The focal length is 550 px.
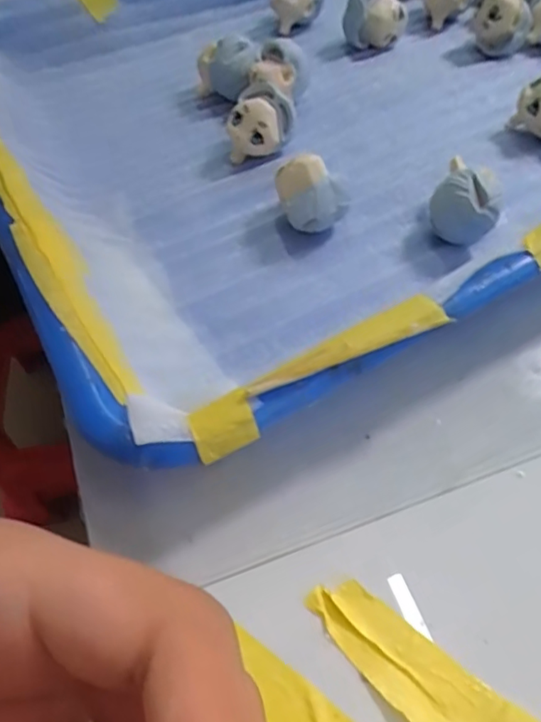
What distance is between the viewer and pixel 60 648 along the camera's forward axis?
0.084 m

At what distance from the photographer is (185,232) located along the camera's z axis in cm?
20.7

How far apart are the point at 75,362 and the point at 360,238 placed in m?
0.111

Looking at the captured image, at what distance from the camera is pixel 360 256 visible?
0.199 metres

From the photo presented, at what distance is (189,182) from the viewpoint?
0.218 m

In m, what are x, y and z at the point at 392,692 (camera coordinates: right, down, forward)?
(0.028, 0.077, 0.123)

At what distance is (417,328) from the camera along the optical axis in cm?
14.4

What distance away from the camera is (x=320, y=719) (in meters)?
0.122

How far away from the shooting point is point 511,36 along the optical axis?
25.2cm

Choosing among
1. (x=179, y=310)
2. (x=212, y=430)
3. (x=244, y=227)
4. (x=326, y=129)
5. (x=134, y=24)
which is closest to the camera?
(x=212, y=430)

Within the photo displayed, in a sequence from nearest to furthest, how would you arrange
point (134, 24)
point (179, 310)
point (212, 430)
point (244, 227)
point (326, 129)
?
point (212, 430), point (179, 310), point (244, 227), point (326, 129), point (134, 24)

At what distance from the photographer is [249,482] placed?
14.7 cm

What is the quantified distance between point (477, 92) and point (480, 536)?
0.191 m

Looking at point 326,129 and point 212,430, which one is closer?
point 212,430

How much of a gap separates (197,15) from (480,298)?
0.232 m

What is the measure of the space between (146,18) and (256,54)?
0.269 ft

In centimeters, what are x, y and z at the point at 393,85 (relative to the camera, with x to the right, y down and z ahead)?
(5.5, -12.2, 25.2)

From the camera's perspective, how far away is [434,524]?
0.490ft

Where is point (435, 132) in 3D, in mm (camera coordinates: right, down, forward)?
(68, -93, 232)

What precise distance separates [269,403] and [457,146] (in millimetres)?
152

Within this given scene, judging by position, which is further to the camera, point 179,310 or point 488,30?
point 488,30

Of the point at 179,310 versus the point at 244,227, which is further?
the point at 244,227

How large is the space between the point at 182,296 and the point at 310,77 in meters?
0.122
